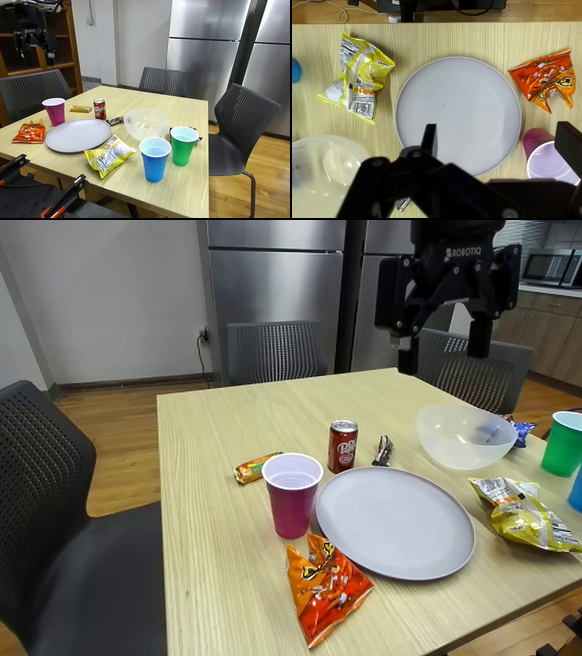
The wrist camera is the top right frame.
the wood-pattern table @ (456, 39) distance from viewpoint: 44.0 cm
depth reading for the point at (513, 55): 42.8 cm
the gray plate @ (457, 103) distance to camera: 46.4 cm
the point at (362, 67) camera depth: 43.6 cm
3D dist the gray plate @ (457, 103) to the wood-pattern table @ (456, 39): 12.9 cm
